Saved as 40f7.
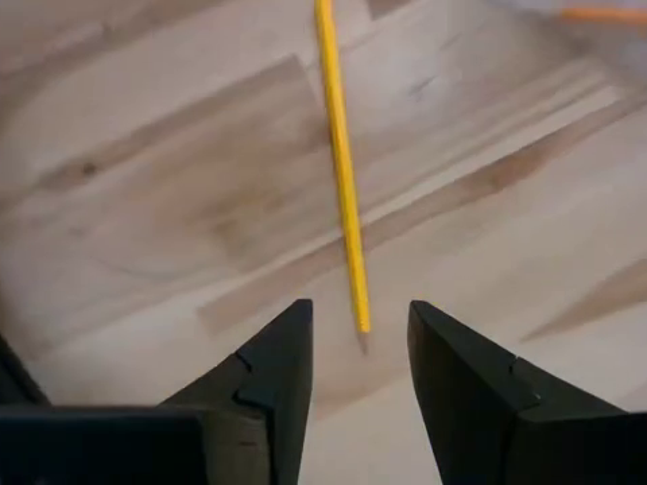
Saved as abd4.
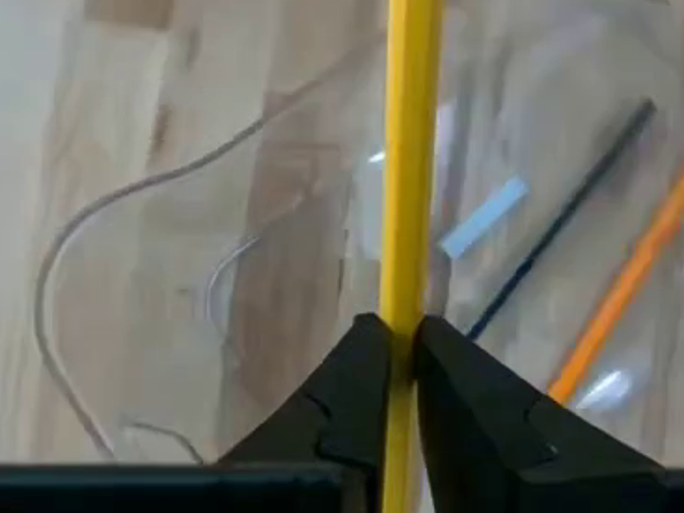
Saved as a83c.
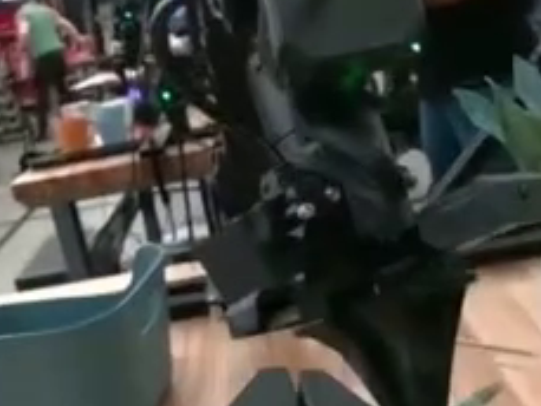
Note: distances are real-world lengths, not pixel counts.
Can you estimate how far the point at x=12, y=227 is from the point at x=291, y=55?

around 490.6 cm

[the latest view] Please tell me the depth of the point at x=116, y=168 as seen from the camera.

around 185.7 cm

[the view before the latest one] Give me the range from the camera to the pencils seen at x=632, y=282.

around 25.2 cm

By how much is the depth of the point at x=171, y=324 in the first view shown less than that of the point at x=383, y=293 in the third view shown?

12.9 cm

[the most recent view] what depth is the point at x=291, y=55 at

around 31.7 cm

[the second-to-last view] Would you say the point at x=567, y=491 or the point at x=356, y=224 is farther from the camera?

the point at x=356, y=224

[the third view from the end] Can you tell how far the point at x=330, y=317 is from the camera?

around 23.2 cm

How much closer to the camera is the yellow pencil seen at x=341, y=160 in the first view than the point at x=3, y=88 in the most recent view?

510.3 cm

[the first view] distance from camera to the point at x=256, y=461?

around 4.9 cm

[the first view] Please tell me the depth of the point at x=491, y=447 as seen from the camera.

around 6.7 cm

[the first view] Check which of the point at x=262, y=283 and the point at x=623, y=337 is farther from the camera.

the point at x=623, y=337

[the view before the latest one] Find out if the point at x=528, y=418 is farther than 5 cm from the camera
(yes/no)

yes

